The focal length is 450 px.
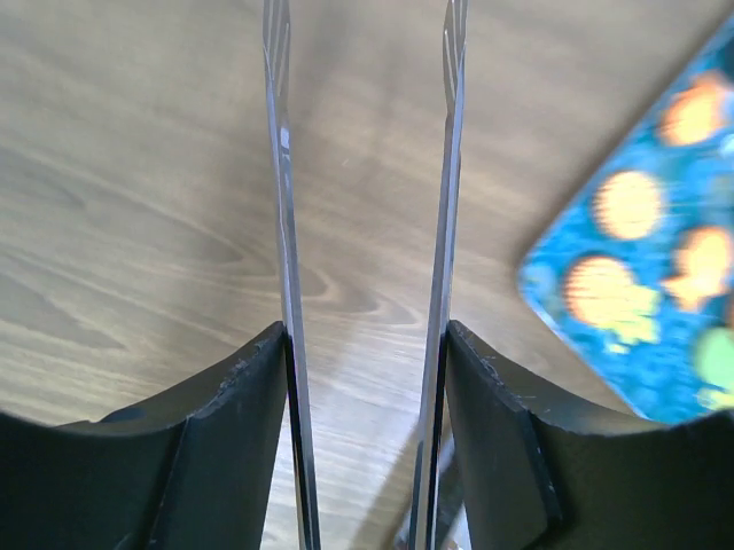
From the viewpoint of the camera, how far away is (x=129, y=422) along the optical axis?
0.069m

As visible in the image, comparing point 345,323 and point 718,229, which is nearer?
point 345,323

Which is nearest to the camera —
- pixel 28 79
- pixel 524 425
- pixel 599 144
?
pixel 524 425

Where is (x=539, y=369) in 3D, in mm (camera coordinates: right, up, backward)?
(120, -65, -318)

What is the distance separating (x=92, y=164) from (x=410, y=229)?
19.7 centimetres

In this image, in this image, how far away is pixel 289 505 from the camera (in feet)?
0.966

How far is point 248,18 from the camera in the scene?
0.893 feet

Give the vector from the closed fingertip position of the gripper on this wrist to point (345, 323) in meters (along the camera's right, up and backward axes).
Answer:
(-0.015, -0.012, -0.144)

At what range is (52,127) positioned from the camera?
25.7 centimetres

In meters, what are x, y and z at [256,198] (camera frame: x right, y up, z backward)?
(-0.071, 0.050, -0.279)

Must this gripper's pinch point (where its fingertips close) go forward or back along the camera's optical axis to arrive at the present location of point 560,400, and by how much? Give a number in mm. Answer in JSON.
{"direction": "back", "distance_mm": 67}

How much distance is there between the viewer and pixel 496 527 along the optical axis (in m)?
0.088

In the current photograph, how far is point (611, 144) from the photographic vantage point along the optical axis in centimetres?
31.7

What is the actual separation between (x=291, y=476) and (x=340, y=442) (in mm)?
38

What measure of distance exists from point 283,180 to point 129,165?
0.091m

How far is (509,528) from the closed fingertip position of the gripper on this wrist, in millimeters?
79

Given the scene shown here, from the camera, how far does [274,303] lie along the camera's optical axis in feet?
0.933

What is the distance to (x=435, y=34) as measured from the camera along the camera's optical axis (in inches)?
11.50

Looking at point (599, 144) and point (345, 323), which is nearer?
point (345, 323)

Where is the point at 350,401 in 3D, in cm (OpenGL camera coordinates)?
(-1.4, -8.2, -29.7)

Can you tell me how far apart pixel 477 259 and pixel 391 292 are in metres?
0.064

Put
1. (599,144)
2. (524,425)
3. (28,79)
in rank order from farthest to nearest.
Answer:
(599,144) → (28,79) → (524,425)

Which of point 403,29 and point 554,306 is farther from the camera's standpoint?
point 554,306

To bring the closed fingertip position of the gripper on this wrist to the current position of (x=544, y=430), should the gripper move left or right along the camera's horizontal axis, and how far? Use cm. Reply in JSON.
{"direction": "right", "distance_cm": 2.7}

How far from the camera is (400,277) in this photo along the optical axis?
0.976 feet

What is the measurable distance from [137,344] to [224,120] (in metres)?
0.147

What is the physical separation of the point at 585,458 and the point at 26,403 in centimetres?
31.7
